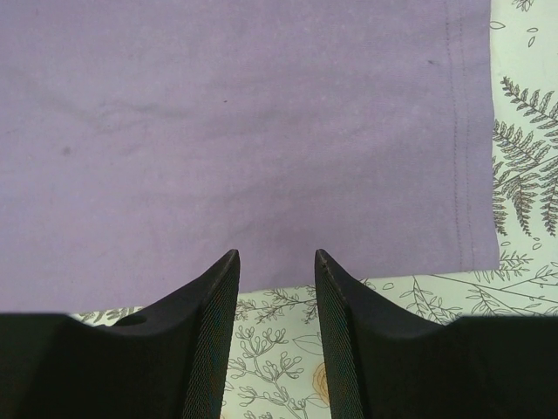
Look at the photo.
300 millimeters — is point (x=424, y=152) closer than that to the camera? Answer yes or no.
yes
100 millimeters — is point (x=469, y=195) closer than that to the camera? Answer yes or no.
no
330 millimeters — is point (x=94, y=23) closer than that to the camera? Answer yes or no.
yes
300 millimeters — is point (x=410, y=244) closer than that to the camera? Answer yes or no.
yes
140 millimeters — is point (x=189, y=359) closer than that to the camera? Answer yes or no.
yes
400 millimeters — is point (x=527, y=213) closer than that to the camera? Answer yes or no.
yes
